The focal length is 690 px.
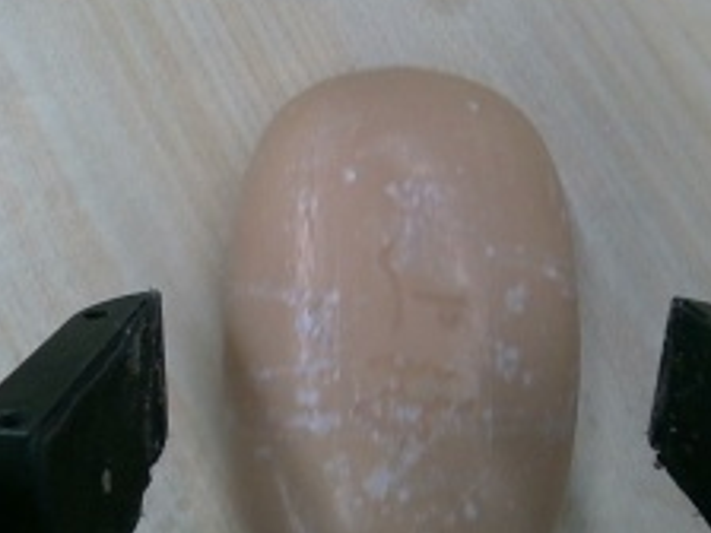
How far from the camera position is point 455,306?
10.4cm

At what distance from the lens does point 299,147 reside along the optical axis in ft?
0.360

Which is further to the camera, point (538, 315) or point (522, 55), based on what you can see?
point (522, 55)

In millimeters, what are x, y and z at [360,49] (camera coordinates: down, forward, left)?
(-42, 133, -1)

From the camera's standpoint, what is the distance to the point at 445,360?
0.339 feet

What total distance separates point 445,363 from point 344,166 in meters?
0.034

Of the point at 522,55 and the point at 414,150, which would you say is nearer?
the point at 414,150

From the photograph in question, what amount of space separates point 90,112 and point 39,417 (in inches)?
3.15

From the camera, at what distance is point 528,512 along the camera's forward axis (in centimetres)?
10.7

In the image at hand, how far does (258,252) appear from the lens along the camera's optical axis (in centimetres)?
10.7

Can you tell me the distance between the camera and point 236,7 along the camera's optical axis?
13.2 cm

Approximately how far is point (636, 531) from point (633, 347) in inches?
1.39

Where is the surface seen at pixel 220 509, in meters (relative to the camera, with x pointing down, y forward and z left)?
(0.045, 0.125, 0.025)

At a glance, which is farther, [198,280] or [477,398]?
[198,280]

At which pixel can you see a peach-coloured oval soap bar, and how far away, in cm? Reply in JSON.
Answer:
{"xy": [401, 344], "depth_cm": 10.3}

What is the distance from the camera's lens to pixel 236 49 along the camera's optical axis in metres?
0.131

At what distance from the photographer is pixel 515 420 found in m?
0.105

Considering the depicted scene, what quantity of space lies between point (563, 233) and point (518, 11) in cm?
5.0
